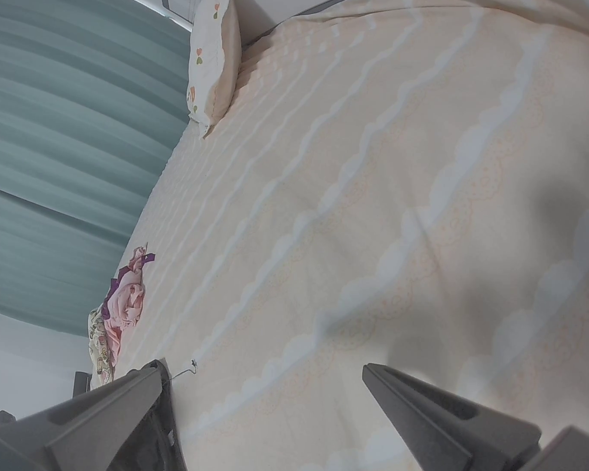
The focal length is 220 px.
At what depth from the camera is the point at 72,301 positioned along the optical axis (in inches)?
59.92

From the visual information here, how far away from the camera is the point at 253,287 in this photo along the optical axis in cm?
19.9

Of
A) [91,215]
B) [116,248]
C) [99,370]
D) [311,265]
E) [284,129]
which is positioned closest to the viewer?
[311,265]

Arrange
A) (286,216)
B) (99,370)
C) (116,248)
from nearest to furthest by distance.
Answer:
(286,216), (99,370), (116,248)

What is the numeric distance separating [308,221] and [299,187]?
0.04 metres

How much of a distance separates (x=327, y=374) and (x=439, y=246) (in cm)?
9.5

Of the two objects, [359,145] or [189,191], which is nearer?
[359,145]

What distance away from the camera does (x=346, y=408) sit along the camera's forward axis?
0.10m

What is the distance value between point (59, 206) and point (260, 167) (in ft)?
6.18

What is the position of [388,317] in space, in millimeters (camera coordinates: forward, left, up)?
(113, -51, -43)

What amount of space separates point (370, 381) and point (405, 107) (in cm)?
18.5

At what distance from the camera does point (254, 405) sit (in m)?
0.14

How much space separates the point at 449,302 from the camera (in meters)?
0.10

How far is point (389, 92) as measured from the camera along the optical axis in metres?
0.17

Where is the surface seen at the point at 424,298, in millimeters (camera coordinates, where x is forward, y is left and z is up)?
(104, -67, -30)

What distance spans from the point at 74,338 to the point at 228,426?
3165 millimetres

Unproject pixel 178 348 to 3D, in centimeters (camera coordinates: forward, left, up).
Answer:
(25.7, 15.8, -15.7)

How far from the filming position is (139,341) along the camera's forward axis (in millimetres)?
389

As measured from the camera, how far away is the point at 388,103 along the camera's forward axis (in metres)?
0.17

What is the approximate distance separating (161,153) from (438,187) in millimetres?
1668

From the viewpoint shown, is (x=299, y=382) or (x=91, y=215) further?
(x=91, y=215)

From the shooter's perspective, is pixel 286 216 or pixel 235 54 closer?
pixel 286 216

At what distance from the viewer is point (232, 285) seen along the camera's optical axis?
224 mm
